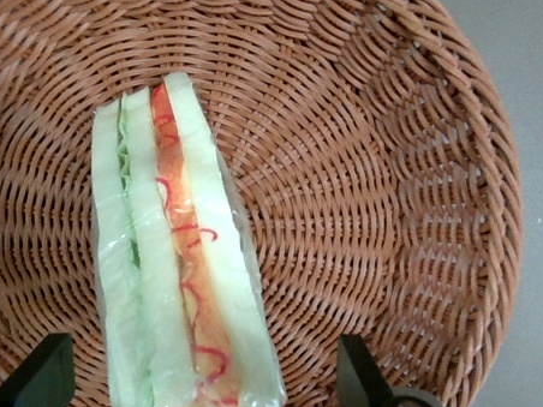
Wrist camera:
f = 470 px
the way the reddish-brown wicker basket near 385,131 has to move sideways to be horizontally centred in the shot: left.
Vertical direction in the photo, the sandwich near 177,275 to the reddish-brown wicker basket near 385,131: up.
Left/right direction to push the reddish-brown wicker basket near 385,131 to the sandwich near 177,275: left.
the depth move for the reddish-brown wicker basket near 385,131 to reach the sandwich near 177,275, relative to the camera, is closer
